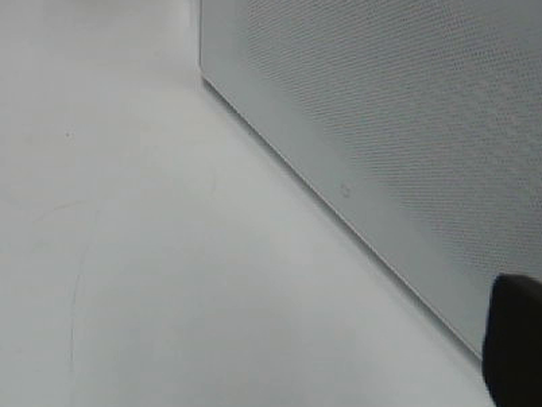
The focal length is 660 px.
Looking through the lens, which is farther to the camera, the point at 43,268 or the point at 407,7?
the point at 43,268

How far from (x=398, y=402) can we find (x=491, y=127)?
6.57 inches

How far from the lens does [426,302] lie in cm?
42.7

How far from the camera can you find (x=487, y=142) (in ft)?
1.06

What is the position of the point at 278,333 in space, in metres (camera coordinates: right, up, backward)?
(0.004, -0.079, -0.409)

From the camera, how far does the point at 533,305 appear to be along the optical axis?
0.361ft

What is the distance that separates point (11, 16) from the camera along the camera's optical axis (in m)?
0.58

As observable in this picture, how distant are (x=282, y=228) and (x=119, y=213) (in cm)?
11.3

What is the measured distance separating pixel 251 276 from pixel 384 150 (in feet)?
0.39

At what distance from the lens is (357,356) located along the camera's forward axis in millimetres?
404

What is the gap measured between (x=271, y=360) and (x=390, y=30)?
0.650ft

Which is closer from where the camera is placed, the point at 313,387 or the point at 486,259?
the point at 486,259

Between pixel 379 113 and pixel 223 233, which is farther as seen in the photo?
pixel 223 233

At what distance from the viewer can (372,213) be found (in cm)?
42.6

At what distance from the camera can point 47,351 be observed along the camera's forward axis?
0.39m

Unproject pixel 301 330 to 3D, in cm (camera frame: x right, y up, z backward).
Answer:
(1.8, -7.8, -41.1)

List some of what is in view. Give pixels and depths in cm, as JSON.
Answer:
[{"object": "white perforated panel", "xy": [444, 116], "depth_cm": 33.8}]

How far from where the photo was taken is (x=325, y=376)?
39.4cm
